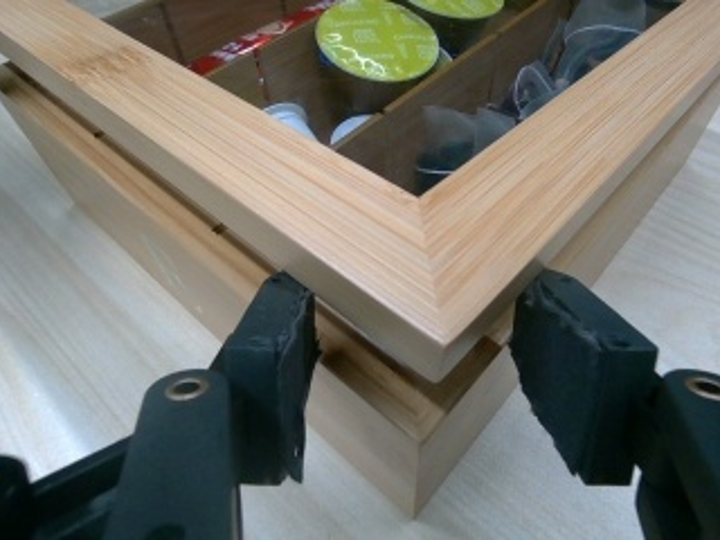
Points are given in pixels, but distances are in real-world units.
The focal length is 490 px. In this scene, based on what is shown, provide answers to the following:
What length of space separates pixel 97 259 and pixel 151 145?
15.9 cm

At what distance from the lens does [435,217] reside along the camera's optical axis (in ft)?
0.284

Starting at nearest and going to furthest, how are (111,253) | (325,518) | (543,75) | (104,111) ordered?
1. (104,111)
2. (325,518)
3. (543,75)
4. (111,253)

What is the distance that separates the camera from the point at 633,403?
69 mm

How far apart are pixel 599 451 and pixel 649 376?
0.044 feet

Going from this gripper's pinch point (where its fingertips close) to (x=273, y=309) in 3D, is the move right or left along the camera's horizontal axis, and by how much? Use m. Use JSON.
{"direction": "left", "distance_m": 0.026}

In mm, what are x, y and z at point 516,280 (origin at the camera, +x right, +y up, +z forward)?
(26, -2, 80)

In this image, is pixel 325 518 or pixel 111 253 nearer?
pixel 325 518

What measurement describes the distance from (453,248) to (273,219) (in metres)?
0.031

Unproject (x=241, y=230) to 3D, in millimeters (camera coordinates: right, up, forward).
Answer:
(-23, 8, 96)

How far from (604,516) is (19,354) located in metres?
0.229

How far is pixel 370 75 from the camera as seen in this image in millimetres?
197

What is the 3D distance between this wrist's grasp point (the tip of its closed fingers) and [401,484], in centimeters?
4.7

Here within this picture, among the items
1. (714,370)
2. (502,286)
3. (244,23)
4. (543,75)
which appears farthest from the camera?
(244,23)

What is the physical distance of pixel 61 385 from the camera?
0.639 feet

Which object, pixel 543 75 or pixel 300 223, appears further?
pixel 543 75

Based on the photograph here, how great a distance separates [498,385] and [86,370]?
0.532ft

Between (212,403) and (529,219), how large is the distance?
0.061 meters

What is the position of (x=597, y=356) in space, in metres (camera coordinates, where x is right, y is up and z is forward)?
(0.033, -0.012, 0.067)

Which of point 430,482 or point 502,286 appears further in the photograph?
point 430,482

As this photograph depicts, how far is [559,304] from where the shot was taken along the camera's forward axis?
8.0 centimetres

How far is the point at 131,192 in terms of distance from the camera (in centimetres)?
14.5

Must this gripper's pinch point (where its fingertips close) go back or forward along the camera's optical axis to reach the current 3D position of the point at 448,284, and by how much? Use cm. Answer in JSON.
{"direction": "back", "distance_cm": 3.5}

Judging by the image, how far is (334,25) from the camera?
0.208 metres

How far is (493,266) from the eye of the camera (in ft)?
0.262

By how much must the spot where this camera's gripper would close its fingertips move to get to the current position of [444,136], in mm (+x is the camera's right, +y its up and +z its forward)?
(21, 58, 75)

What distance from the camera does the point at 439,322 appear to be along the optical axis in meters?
0.073
